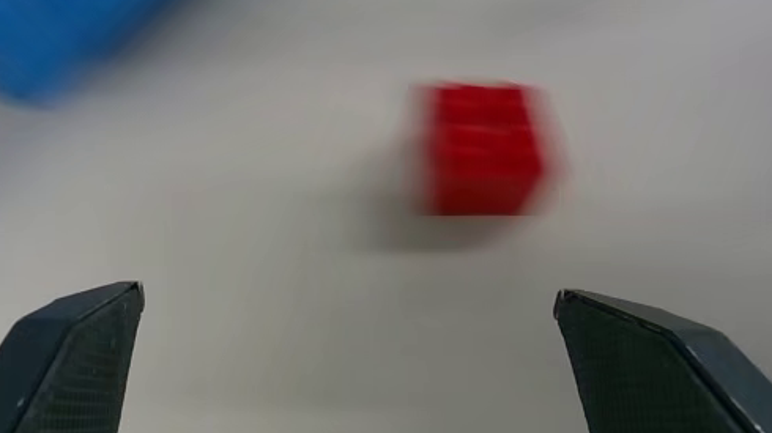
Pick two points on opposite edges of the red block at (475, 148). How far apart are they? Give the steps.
Real span ≈ 3.2 cm
Endpoints: (423, 148), (549, 148)
Span in the image = 549 - 423 = 126 px
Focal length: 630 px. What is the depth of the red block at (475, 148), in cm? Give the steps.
Depth = focal length · real span / span in the image = 630 · 3.2 / 126 = 16.0 cm
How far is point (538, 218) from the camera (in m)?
0.17
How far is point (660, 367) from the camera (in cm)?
7.3
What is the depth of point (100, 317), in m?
0.08
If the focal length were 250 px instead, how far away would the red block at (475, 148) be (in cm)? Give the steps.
Depth = focal length · real span / span in the image = 250 · 3.2 / 126 = 6.3 cm
